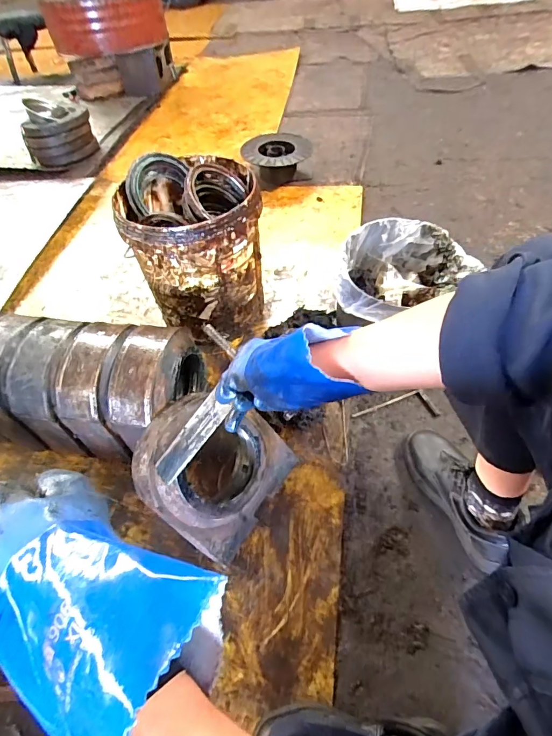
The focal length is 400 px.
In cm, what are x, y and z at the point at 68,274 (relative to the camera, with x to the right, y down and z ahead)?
(-61.8, -28.0, 119.9)

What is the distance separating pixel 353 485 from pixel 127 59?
2339mm

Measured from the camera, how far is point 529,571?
0.300 metres

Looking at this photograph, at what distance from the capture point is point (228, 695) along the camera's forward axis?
0.605 metres

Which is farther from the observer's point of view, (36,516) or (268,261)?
(268,261)

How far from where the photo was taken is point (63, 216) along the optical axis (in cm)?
138.1

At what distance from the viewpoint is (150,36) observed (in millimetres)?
2073

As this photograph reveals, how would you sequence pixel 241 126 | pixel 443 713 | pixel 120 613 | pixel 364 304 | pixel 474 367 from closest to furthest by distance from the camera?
pixel 120 613, pixel 474 367, pixel 443 713, pixel 364 304, pixel 241 126

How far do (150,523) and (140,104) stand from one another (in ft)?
7.265

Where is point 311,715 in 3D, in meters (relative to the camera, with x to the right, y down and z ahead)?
(0.049, 0.475, 0.550)

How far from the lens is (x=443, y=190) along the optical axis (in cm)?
147.8

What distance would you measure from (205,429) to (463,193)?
1401 mm

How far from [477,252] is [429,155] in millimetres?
680

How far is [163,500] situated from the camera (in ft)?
1.975

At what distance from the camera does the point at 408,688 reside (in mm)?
594

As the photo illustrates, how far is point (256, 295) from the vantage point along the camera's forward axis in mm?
1020

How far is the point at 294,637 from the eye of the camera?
2.098 ft

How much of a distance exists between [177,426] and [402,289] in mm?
652

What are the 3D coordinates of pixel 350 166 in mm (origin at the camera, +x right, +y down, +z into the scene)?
(299, -808, 1615)

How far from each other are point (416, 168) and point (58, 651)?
5.983 feet

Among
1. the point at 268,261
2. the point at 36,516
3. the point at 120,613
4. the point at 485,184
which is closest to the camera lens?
the point at 120,613

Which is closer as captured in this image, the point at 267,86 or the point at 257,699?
the point at 257,699

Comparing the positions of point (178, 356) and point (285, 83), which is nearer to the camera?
point (178, 356)
